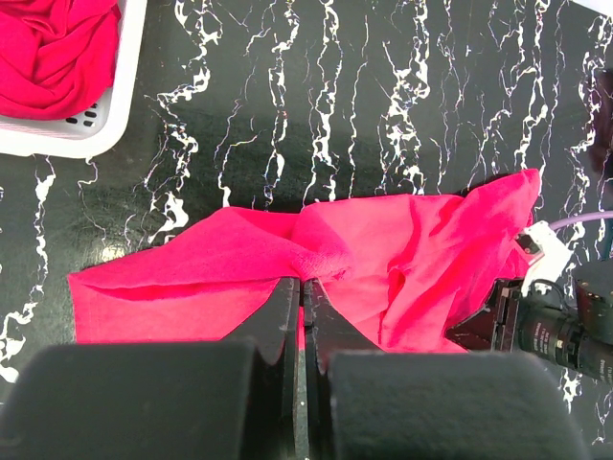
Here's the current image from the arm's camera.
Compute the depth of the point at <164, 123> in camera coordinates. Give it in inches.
15.7 inches

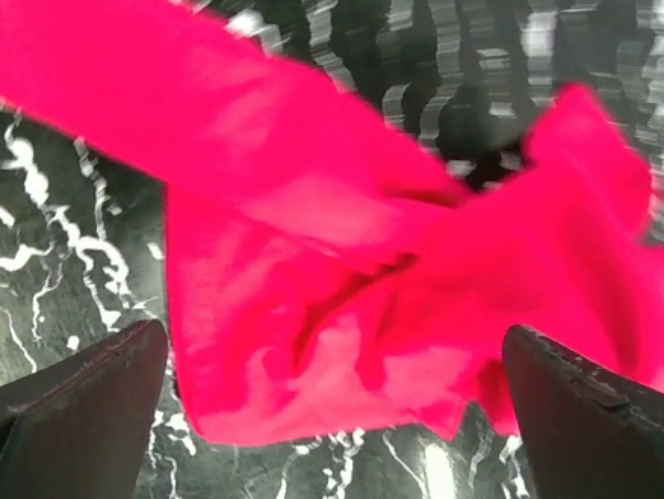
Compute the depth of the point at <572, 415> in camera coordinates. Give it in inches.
4.2 inches

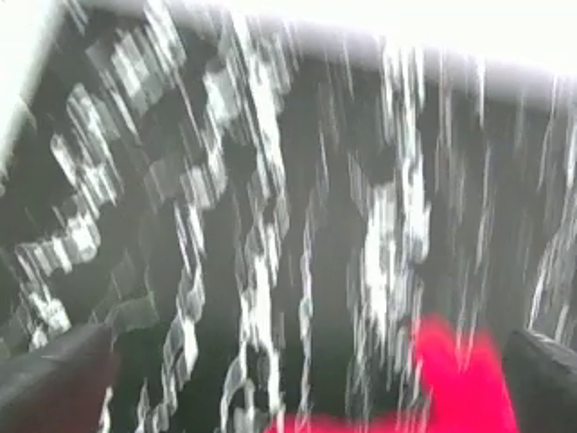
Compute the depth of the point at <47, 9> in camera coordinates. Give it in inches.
27.2 inches

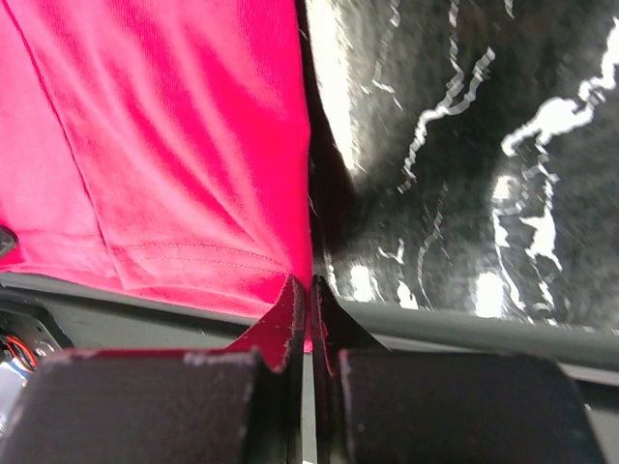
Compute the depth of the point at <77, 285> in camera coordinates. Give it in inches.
10.5 inches

